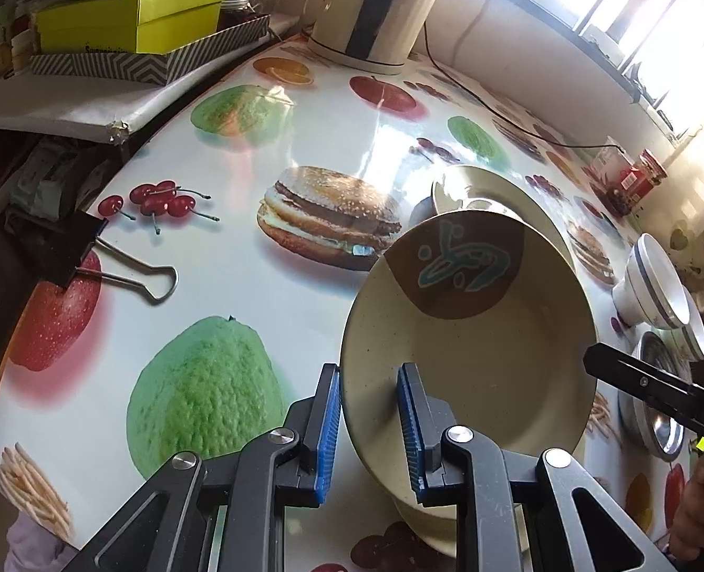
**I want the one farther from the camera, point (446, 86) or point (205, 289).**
That's point (446, 86).

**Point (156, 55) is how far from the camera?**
Close to 0.206 m.

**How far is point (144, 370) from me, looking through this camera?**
Roughly 0.125 m.

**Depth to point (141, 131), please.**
It's 0.228 m away.

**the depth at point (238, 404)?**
Around 0.132 m.

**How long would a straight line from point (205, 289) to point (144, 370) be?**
That's roughly 0.052 m.

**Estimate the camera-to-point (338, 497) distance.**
I'd estimate 0.122 m.

